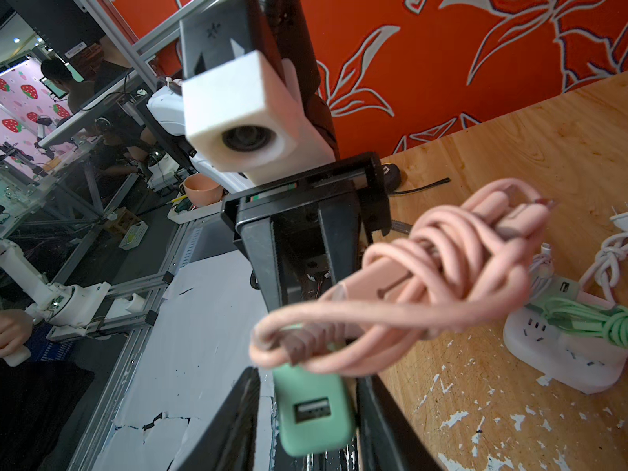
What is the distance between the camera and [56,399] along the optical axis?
670 mm

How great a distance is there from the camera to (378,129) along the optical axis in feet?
2.185

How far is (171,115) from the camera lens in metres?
0.341

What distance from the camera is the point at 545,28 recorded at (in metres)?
0.515

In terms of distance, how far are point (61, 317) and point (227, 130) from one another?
951mm

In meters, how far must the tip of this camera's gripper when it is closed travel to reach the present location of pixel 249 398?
0.023

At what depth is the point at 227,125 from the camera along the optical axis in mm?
85

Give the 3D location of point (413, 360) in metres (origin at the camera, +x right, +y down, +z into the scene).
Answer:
(0.141, 0.164, 0.383)

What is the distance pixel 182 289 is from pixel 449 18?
2.708 ft

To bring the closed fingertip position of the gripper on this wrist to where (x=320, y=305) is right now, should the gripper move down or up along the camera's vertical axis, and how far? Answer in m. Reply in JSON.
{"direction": "up", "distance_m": 0.030}

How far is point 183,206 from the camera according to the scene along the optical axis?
90.3 cm

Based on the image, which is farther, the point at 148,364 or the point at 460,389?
the point at 148,364

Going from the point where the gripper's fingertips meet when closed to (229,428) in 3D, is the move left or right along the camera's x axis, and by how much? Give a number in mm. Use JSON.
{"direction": "left", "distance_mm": 17}

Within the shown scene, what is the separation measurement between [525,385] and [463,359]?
0.064 metres

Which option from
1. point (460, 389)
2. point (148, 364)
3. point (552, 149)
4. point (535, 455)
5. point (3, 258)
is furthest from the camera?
point (3, 258)

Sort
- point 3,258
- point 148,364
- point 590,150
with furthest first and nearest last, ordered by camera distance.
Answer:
point 3,258, point 148,364, point 590,150

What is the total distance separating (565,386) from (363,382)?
363mm

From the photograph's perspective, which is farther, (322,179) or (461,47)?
(461,47)

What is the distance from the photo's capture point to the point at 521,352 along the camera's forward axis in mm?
324

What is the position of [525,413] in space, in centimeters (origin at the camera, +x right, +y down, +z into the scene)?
(23.7, 18.6, 30.8)

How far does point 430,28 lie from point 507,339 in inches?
20.97

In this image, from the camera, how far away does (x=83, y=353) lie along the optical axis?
2.518ft

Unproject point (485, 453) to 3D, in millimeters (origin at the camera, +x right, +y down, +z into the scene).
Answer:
(188, 224, 303)

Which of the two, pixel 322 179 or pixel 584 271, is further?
pixel 584 271

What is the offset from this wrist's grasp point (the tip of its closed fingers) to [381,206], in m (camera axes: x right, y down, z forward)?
(0.045, -0.064, 0.067)

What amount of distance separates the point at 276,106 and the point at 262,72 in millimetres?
10

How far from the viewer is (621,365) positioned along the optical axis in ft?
0.912
